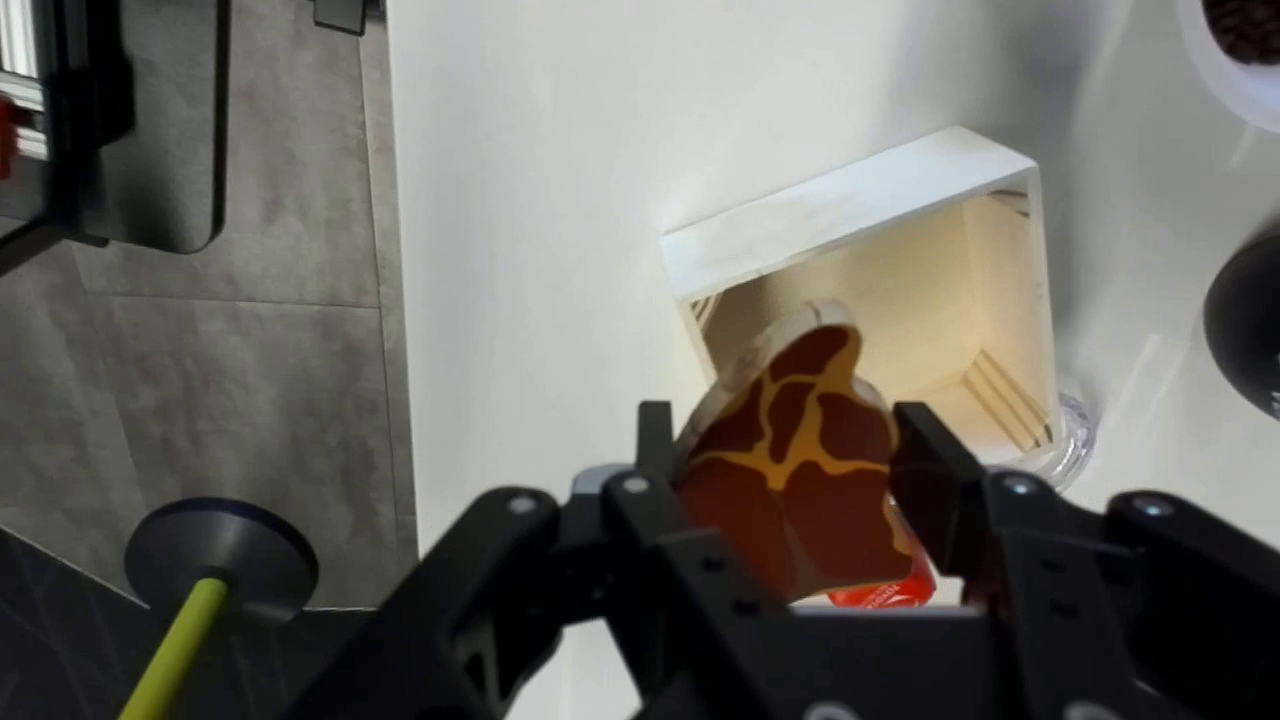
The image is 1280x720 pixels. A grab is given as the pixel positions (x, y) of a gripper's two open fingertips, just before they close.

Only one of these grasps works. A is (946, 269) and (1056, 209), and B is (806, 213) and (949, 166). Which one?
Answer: A

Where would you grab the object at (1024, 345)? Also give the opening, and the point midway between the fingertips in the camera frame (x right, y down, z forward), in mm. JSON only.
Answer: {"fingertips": [[867, 258], [888, 114]], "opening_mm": 55, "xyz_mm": [88, -66, 278]}

